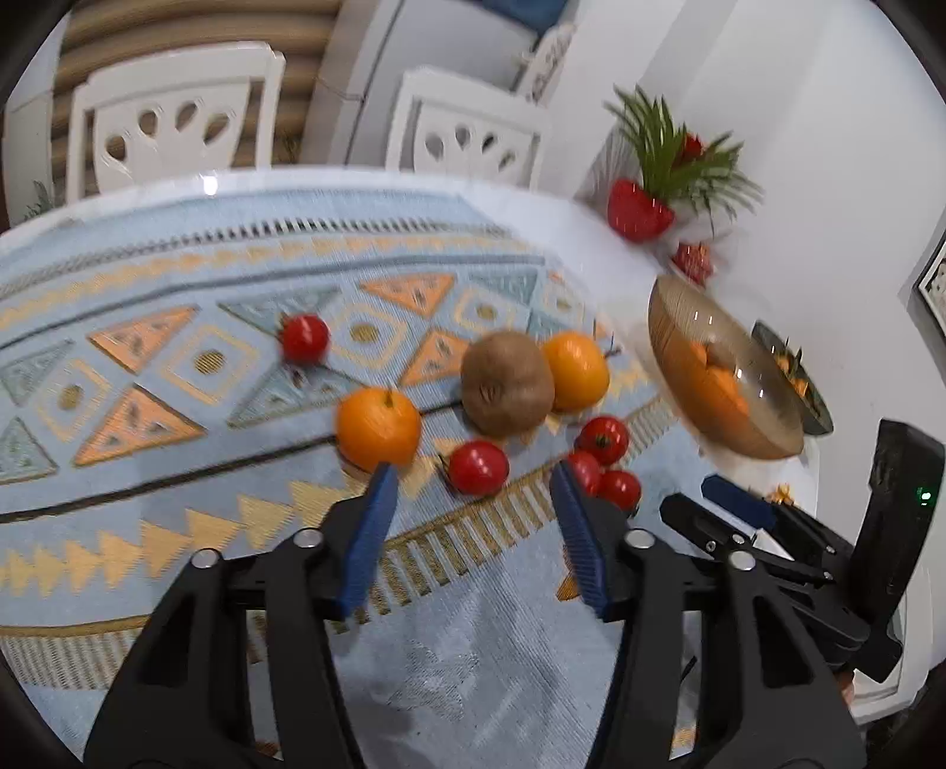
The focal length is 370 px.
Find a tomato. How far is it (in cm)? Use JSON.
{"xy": [606, 436], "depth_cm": 21.2}
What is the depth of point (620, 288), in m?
0.481
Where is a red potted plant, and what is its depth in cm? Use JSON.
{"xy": [695, 174], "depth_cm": 55.0}
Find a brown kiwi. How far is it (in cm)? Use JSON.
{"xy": [507, 383], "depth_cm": 18.9}
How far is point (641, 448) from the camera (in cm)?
25.8
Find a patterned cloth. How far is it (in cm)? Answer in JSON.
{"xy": [172, 414], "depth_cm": 13.9}
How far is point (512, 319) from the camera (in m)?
0.292
